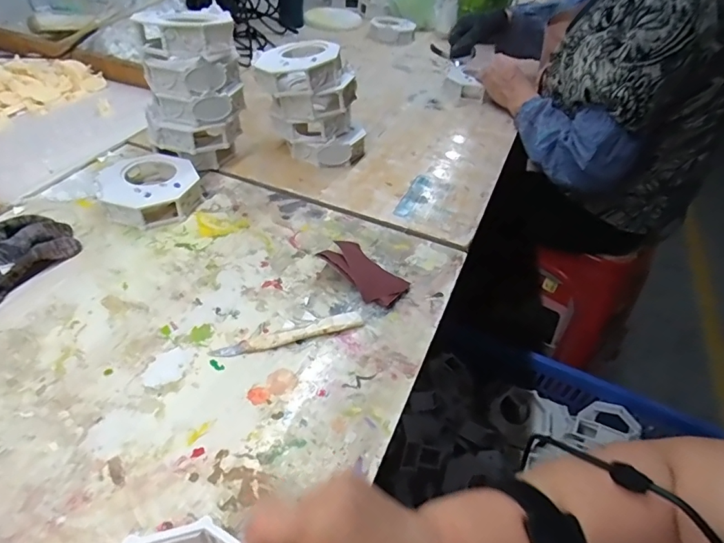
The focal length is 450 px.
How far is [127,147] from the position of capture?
0.677m

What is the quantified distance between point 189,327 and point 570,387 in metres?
0.850

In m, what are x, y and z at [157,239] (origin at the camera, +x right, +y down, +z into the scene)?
(-0.244, -0.038, 0.537)

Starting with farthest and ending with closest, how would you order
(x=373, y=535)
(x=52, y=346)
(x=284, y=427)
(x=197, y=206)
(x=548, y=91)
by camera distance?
(x=548, y=91) → (x=197, y=206) → (x=52, y=346) → (x=284, y=427) → (x=373, y=535)

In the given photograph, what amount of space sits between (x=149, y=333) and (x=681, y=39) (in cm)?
73.3

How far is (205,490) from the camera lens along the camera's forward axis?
33.3 cm

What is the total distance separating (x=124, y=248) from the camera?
1.705 ft

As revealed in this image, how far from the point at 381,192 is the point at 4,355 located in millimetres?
456

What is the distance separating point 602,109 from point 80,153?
2.498 ft

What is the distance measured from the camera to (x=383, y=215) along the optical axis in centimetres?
59.9

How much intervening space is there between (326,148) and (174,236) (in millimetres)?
248

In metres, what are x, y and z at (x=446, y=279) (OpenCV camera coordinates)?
(0.099, 0.009, 0.524)

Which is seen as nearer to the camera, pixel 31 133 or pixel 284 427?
pixel 284 427

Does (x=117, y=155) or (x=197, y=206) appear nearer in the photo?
(x=197, y=206)

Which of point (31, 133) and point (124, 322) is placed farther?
point (31, 133)

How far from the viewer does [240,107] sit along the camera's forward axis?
2.056 feet

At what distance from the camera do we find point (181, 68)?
0.543 m

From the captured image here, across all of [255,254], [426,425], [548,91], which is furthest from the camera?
[426,425]

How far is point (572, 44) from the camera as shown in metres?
0.699

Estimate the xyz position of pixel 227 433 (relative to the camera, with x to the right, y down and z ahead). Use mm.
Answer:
(-110, 132, 366)

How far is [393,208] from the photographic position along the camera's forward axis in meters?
0.611

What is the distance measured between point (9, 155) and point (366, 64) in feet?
2.239

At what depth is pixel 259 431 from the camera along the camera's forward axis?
370mm
